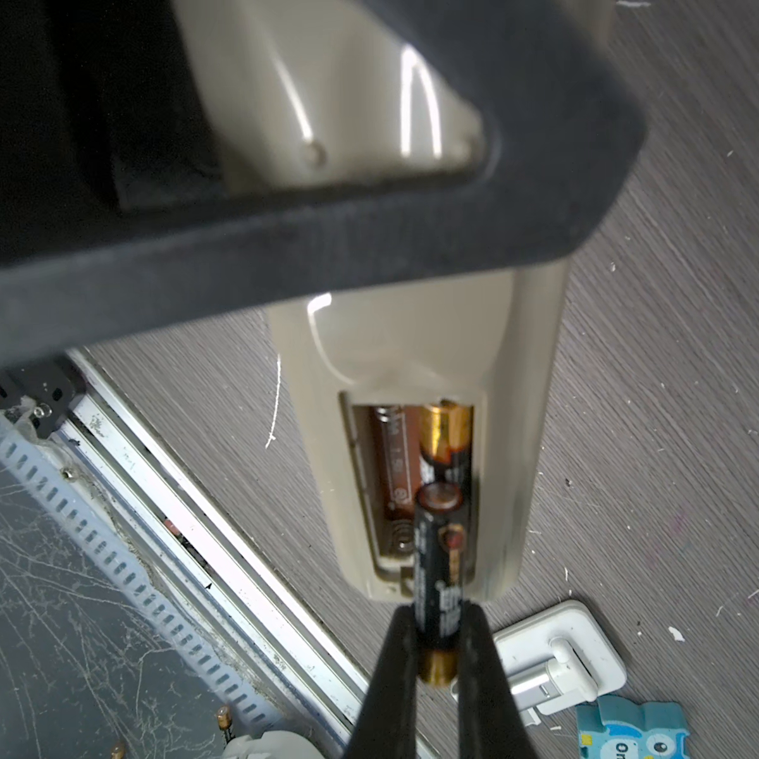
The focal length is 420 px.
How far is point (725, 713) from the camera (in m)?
0.286
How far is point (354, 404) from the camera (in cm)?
7.3
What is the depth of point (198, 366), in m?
0.293
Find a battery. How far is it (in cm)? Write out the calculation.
Pixel: (441, 533)
Edge pixels: (438, 686), (441, 481)
Span in the image = sqrt((441 - 438)^2 + (686 - 481)^2) = 205 px
True span ≈ 4.1 cm
Distance from the camera = focal length * true span / span in the image = 420 * 4.1 / 205 = 8.4 cm
